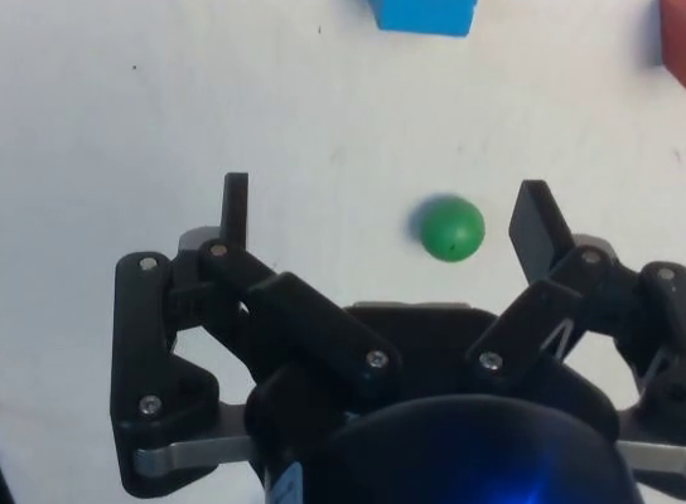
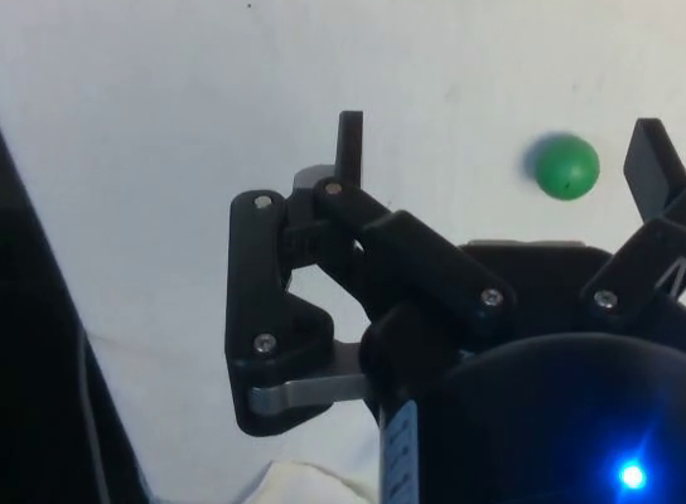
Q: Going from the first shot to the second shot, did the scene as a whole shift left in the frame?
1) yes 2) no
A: 2
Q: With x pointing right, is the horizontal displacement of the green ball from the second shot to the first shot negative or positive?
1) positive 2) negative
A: 2
